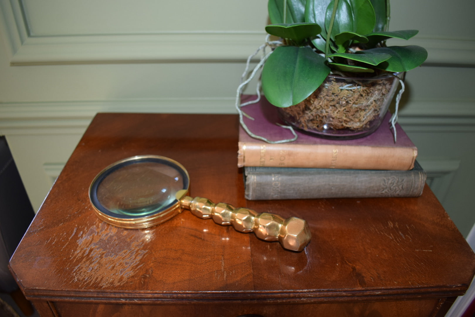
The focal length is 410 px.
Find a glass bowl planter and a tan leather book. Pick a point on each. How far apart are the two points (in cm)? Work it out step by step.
Glass bowl planter: pixel (344, 106), depth: about 45.4 cm
Tan leather book: pixel (320, 147), depth: about 47.4 cm
Difference across the image: about 5.0 cm
Depth difference = 47.4 - 45.4 = 2.0 cm
Total distance = sqrt(difference across the image^2 + depth difference^2) = sqrt(5.0^2 + 2.0^2) = 5.4 cm
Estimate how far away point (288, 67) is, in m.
0.437
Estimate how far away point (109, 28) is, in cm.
60.1
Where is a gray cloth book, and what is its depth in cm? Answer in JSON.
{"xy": [332, 183], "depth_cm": 48.1}
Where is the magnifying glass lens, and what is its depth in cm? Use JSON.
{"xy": [140, 188], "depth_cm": 47.9}
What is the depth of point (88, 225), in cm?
45.4
